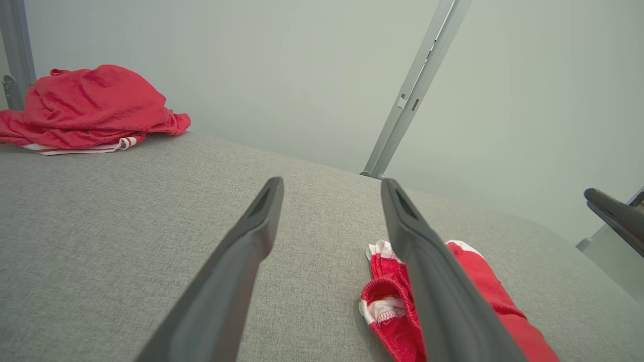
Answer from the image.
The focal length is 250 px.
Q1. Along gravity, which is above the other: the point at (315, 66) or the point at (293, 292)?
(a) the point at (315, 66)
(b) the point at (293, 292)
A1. (a) the point at (315, 66)

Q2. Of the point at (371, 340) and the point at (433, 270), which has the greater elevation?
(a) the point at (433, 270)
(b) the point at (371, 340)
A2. (a) the point at (433, 270)

